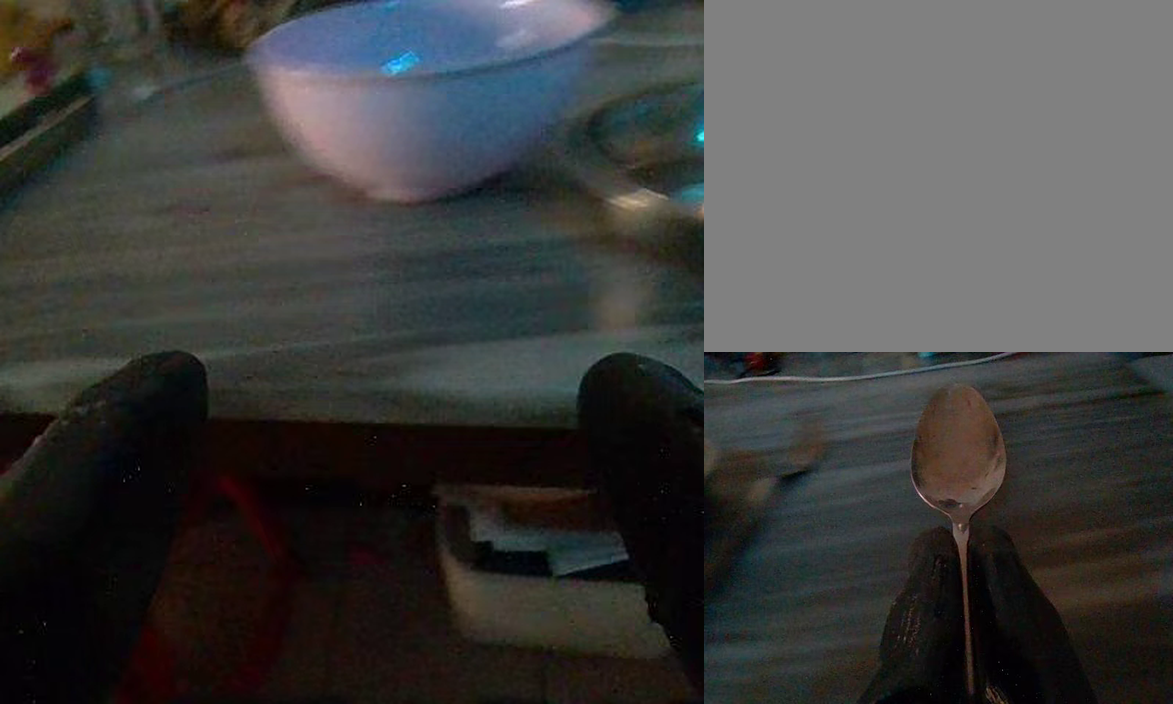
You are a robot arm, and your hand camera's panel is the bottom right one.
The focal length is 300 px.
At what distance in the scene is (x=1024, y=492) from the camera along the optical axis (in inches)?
5.78

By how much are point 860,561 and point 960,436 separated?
0.070 metres

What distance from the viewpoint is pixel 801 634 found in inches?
4.43

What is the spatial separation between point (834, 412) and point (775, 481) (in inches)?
4.22

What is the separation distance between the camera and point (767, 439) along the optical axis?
24.3cm

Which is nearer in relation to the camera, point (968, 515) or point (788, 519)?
point (968, 515)

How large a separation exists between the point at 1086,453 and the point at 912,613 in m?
0.154

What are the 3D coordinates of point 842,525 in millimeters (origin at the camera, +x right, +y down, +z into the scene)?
(-49, 1, 153)

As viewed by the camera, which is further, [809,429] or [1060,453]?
[809,429]

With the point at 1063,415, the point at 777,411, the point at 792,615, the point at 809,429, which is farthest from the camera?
the point at 777,411

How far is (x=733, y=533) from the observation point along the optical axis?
158 mm

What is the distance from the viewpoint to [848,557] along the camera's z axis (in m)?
0.136

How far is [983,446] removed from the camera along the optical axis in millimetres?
124

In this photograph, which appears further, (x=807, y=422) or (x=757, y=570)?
(x=807, y=422)

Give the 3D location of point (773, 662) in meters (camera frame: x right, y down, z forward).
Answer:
(-0.060, 0.050, 0.107)

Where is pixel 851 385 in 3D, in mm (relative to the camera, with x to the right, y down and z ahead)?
(-93, -147, 317)

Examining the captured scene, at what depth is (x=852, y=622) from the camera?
0.114 m

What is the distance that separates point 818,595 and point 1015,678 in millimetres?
94

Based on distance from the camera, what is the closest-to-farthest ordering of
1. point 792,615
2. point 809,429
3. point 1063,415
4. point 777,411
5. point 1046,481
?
point 792,615
point 1046,481
point 1063,415
point 809,429
point 777,411

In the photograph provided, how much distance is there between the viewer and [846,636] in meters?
0.110

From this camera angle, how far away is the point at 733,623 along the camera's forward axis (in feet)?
0.393

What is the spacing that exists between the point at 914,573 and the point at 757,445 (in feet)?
0.731

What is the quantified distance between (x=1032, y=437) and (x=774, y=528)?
16.1cm
